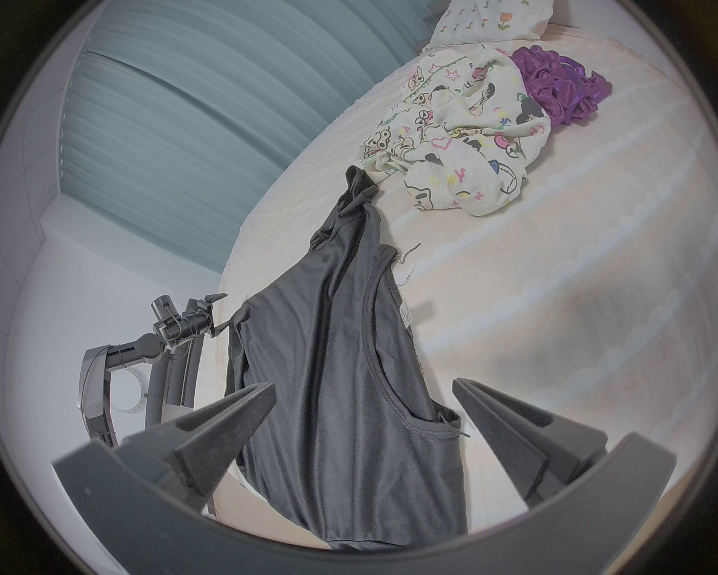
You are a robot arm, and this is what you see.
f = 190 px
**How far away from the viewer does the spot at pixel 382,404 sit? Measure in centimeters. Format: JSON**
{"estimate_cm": 16.9}

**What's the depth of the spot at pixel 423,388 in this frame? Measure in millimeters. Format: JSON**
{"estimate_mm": 147}

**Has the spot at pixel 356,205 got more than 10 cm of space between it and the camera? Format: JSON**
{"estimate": true}

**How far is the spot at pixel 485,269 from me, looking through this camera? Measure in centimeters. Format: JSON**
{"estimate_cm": 15.5}

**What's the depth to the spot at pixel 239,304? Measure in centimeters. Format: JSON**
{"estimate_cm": 58.8}

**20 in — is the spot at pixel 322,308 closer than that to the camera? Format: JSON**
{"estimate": true}

